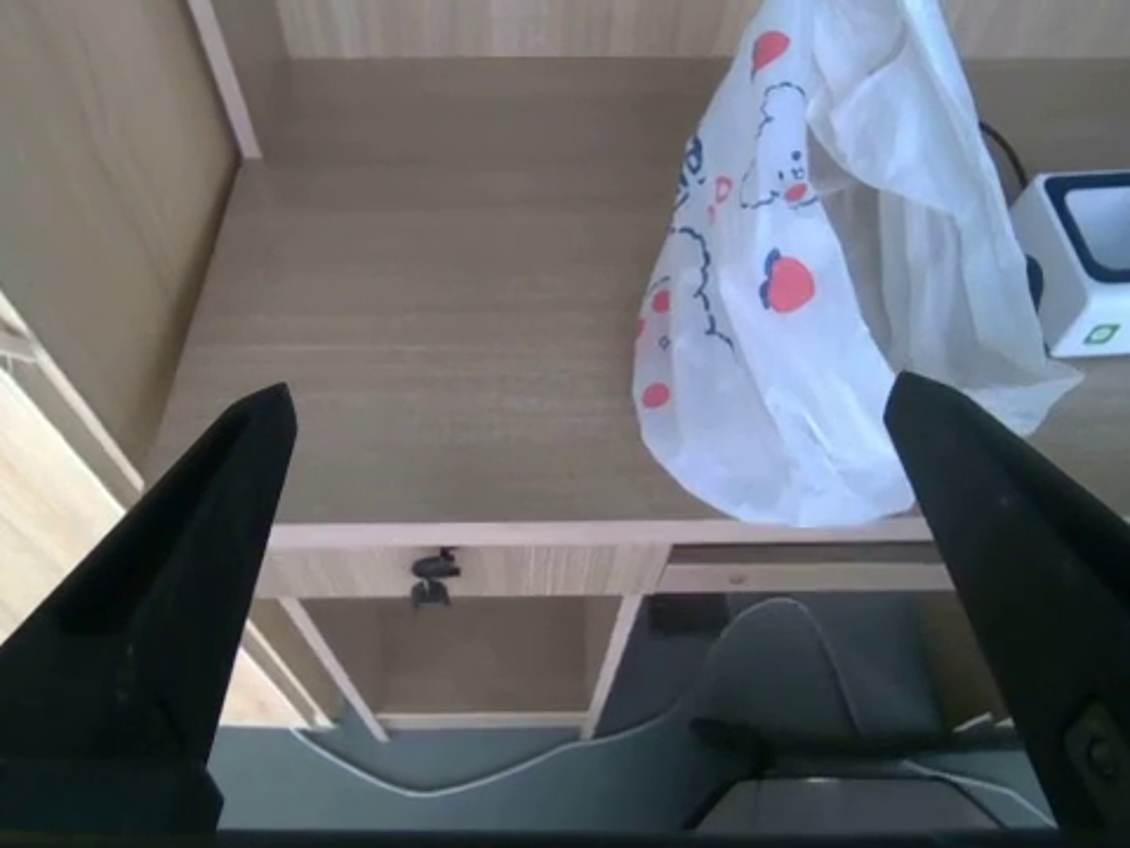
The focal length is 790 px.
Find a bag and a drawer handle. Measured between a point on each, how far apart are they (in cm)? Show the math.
Bag: pixel (841, 272), depth ≈ 36.2 cm
Drawer handle: pixel (434, 568), depth ≈ 48.6 cm
Gap in the image plane ≈ 25.4 cm
Depth gap = 48.6 − 36.2 = 12.4 cm
Straight-line distance = √(gap in the image plane² + depth gap²) = √(25.4² + 12.4²) = 28.3 cm
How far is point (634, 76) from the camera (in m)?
0.701
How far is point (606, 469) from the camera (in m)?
0.469
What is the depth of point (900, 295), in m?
0.528
